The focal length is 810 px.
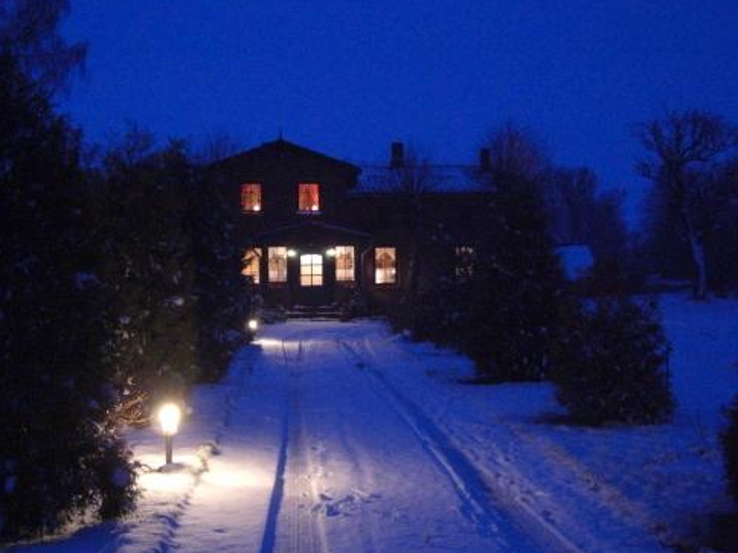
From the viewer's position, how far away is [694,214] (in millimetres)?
38921

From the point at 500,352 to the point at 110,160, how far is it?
28.2ft

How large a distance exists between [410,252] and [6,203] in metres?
36.4

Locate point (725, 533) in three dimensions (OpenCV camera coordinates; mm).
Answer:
(2903, 2106, 6697)

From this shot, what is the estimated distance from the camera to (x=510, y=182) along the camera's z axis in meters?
17.9

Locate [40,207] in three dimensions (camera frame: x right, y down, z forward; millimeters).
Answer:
(-2651, -555, 6405)

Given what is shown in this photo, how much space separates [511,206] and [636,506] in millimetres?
9999

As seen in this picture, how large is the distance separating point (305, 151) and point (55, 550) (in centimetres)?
3703

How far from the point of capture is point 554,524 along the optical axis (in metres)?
7.08

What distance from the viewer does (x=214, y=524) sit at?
6.90m

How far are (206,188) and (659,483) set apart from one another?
11.5 meters

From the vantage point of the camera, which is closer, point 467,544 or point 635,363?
point 467,544

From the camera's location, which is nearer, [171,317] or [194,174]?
[171,317]

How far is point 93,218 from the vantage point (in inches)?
269

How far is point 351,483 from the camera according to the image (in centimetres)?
848

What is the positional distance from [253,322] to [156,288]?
14.4 meters

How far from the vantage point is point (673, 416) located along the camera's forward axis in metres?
12.4

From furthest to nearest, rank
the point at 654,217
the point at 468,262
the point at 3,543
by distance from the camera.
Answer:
the point at 654,217 > the point at 468,262 > the point at 3,543

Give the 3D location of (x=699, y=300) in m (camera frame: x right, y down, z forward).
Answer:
(14.25, 1.07, 35.76)

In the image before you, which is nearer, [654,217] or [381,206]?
[381,206]

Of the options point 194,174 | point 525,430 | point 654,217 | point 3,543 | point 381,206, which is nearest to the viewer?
point 3,543

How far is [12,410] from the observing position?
604cm

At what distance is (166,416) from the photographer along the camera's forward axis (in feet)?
28.6
